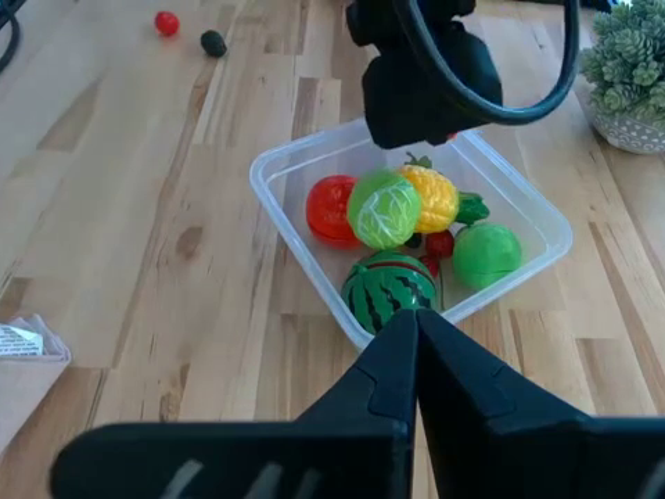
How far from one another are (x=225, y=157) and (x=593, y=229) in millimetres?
352

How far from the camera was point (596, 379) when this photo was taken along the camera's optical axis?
31.1 centimetres

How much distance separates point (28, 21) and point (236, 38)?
0.24m

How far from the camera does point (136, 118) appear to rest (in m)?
0.46

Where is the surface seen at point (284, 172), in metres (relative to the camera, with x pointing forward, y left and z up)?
(0.358, 0.037, 0.060)

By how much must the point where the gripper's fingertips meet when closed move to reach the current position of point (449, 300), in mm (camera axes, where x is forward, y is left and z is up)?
(234, -71, -20)

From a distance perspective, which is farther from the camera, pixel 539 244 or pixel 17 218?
pixel 17 218

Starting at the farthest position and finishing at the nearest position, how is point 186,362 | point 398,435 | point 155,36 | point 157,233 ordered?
point 155,36 → point 157,233 → point 186,362 → point 398,435

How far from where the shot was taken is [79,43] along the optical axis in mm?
537

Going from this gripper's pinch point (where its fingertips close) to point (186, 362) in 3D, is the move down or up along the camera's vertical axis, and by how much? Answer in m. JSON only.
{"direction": "down", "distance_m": 0.057}

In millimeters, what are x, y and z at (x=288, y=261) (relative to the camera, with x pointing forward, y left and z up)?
(364, 34, -10)

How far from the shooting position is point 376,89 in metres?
0.24

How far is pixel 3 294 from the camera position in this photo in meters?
0.34

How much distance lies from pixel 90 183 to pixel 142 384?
0.649ft

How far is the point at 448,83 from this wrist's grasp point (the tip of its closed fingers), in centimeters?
13.3

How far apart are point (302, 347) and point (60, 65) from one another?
1.398ft

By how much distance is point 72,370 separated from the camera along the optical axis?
0.30 meters

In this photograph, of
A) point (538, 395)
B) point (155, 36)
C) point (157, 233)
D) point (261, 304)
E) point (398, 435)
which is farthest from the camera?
point (155, 36)

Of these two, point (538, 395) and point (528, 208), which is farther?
point (528, 208)

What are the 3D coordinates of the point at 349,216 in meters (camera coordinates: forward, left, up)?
(0.298, -0.012, 0.021)

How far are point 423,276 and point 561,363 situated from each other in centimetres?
13.4

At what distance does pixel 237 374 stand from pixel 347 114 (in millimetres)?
300

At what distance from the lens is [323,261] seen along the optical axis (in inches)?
14.11

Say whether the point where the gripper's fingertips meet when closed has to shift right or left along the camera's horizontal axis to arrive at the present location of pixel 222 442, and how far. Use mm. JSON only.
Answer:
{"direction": "left", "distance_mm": 29}

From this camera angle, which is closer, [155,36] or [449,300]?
[449,300]

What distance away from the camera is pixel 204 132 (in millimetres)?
453

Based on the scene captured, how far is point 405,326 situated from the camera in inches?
3.59
